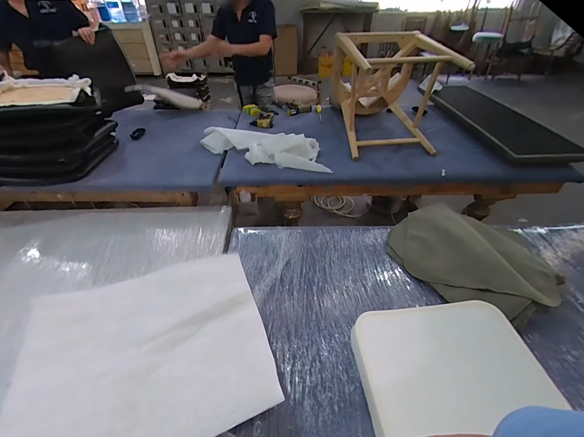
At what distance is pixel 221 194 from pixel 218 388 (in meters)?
1.852

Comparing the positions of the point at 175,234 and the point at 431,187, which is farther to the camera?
the point at 431,187

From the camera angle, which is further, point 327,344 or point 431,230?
point 431,230

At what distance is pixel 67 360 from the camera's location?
0.699 metres

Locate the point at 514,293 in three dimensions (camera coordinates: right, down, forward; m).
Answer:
(0.689, 0.234, 0.892)

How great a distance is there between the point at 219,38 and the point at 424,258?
204.0 centimetres

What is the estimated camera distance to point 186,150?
1529mm

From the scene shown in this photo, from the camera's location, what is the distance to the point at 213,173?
1375mm

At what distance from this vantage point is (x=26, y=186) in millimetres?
1375

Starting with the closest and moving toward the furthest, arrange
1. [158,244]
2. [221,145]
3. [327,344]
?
[327,344], [158,244], [221,145]

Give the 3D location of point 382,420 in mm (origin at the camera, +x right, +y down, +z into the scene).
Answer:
(208, 465, 662)

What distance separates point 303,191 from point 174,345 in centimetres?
88.7

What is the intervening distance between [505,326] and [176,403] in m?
0.883

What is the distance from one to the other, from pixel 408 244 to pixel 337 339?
0.463 meters

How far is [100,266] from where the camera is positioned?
1102 mm

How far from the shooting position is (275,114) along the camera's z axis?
75.83 inches

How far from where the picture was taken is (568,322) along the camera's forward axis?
0.889 metres

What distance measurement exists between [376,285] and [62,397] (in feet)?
2.987

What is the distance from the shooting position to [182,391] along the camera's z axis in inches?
25.89

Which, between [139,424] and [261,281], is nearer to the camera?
[139,424]

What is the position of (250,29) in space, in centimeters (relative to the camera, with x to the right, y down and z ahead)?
(-27.7, -127.5, 193.5)

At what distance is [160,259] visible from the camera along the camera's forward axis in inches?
44.14

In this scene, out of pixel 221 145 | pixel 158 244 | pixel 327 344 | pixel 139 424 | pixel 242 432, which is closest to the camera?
pixel 139 424
